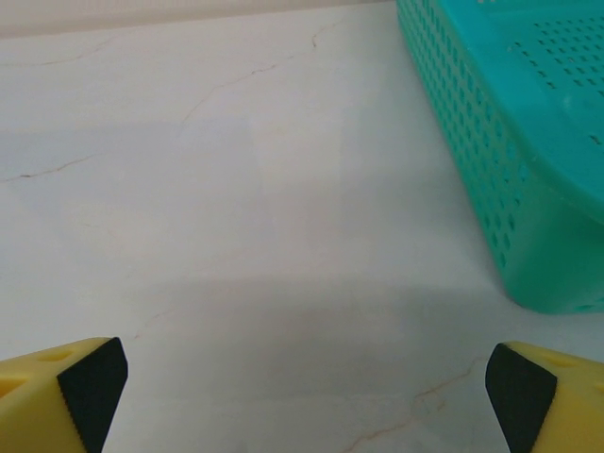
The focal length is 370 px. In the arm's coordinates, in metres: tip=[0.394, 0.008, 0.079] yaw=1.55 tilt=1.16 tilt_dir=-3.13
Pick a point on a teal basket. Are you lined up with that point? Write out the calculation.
Teal basket: at (491, 189)
Where the gripper would land if it went straight down: (317, 418)
Error right in the picture ≈ 0.080 m
Error up in the picture ≈ 0.083 m
Picture right, in the arm's axes = (cos(yaw), sin(yaw)) = (cos(1.55), sin(1.55)) = (0.021, 1.000)
Picture up, in the arm's axes = (-sin(yaw), cos(yaw)) = (-1.000, 0.021)
Move = error right × picture right + error up × picture up = 0.080 × (0.021, 1.000) + 0.083 × (-1.000, 0.021) = (-0.081, 0.082) m
Goal = tip + move = (0.394, 0.008) + (-0.081, 0.082) = (0.313, 0.090) m
Distance to move = √((-0.081)² + 0.082²) = 0.115 m
Lined up (within 0.02 m)? 0.115 ≥ 0.02, so no
